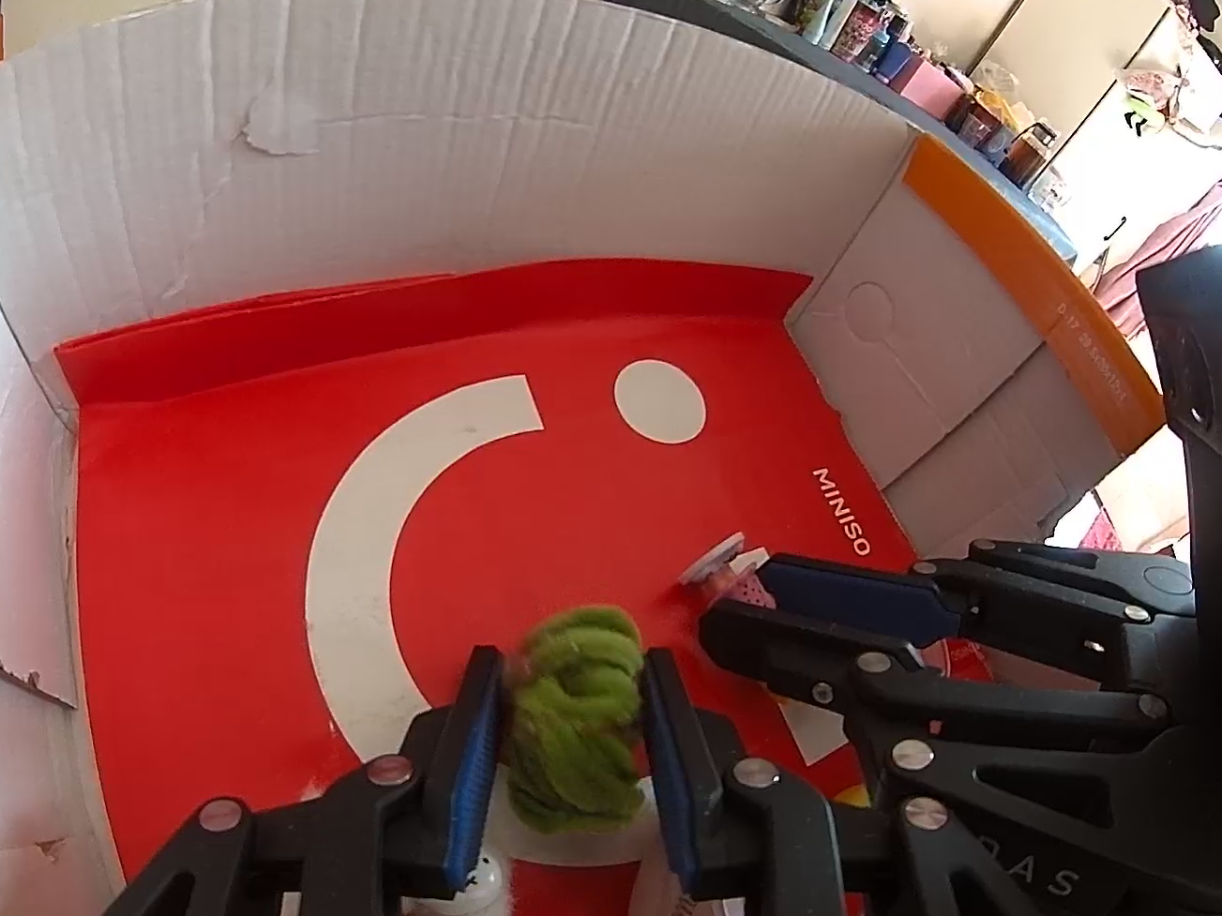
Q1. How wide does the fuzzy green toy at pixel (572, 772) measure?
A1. 2.2 centimetres

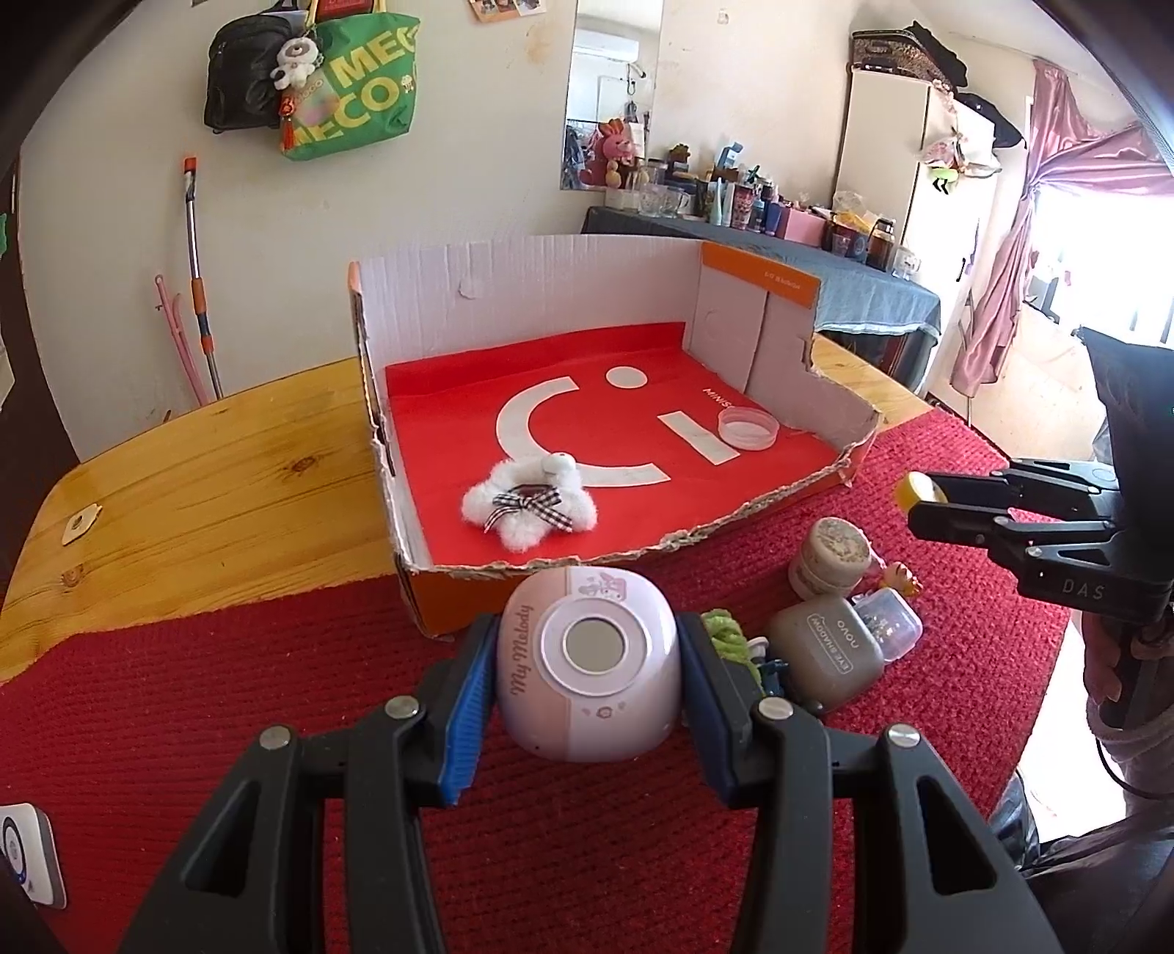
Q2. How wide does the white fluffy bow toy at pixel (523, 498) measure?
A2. 5.7 centimetres

